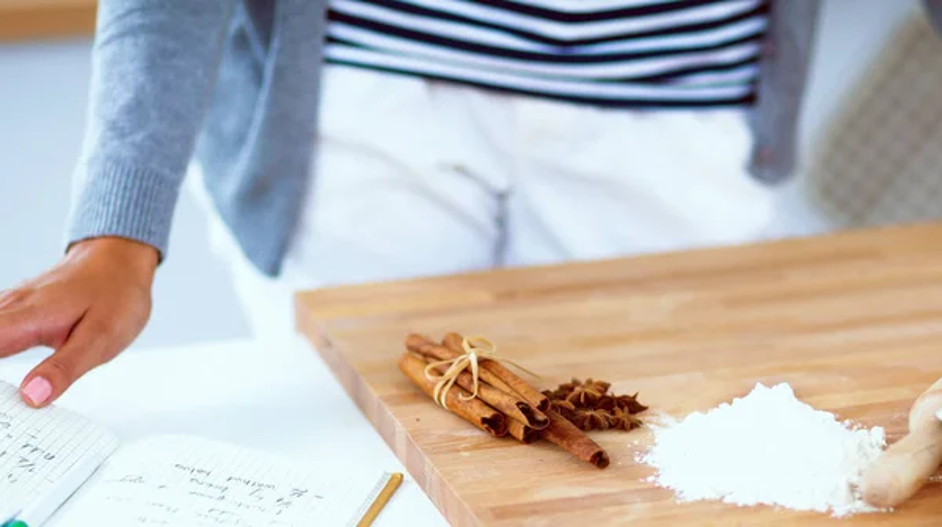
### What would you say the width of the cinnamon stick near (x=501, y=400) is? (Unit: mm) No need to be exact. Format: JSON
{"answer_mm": 12}

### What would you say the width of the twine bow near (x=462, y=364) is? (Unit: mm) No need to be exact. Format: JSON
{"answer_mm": 49}

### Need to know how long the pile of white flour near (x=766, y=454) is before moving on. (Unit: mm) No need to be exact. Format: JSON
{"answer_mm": 137}

